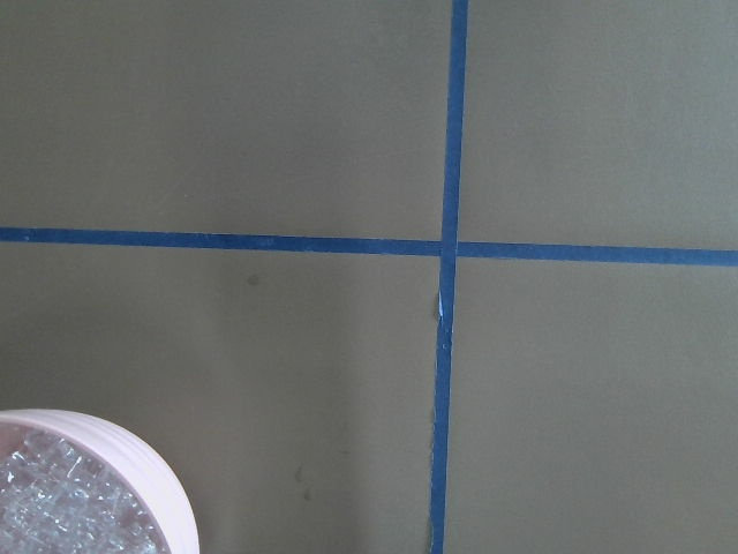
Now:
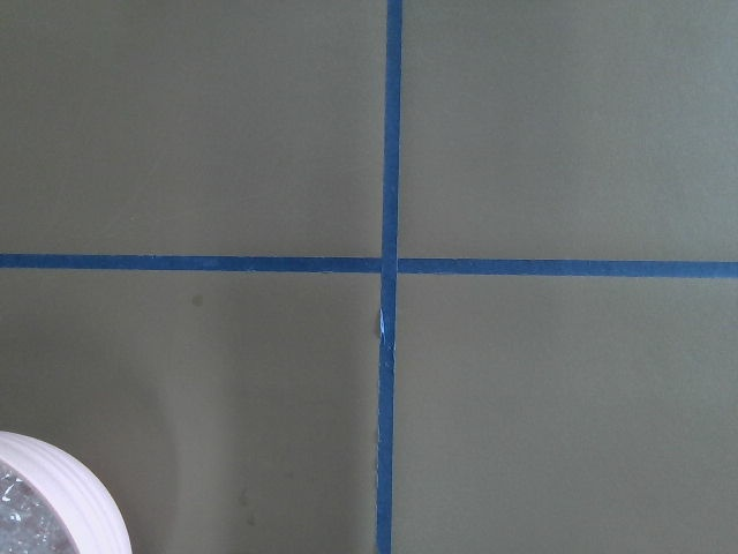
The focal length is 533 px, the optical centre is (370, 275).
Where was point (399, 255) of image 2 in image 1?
[459, 239]
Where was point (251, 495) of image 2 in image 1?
[308, 472]
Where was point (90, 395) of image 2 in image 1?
[144, 372]
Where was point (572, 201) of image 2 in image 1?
[634, 188]
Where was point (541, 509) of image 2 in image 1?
[590, 487]
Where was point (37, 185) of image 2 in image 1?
[85, 158]
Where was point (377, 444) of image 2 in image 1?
[433, 424]
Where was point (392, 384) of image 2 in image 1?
[449, 366]
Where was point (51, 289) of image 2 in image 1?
[102, 265]
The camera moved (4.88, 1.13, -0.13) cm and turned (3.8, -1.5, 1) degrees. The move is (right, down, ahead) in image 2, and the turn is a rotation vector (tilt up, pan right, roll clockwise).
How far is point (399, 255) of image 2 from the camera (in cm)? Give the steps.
Same point in image 1: (459, 239)
Lens distortion: small
With the camera's turn undone = (459, 239) rotated by (-3.8, 1.5, -1) degrees = (473, 273)
Parallax in x = 473 − 399 = 74 px
Pixels from centre = 473 − 370 = 103 px
Depth = (focal length × move right − pixels from centre × move ahead) / parallax = (533 × 4.88 − 103 × (-0.13)) / 74 = (2601.04 − (-13.39)) / 74 = 2614.43 / 74 = 35.3 cm
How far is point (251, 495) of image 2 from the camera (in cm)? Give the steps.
Same point in image 1: (308, 472)
Lens distortion: small
With the camera's turn undone = (308, 472) rotated by (-3.8, 1.5, -1) degrees = (324, 514)
Parallax in x = 324 − 251 = 73 px
Pixels from centre = 324 − 370 = -46 px
Depth = (focal length × move right − pixels from centre × move ahead) / parallax = (533 × 4.88 − (-46) × (-0.13)) / 73 = (2601.04 − 5.98) / 73 = 2595.06 / 73 = 35.5 cm
